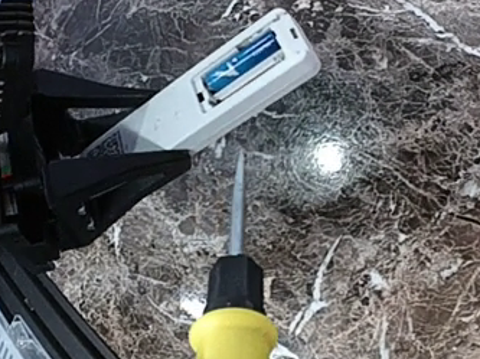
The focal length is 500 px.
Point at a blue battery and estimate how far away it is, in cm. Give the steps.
Location: (238, 65)
Edges: (206, 87), (276, 38)
Size in the image = √((276 - 206)² + (87 - 38)²) = 85 px
True size ≈ 4.3 cm
Depth = focal length · true size / size in the image = 500 · 4.3 / 85 = 25.3 cm
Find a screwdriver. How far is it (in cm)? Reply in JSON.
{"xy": [232, 339], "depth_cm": 9.1}
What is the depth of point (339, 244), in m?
0.312
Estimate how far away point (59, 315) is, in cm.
42.8
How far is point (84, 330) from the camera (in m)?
0.405
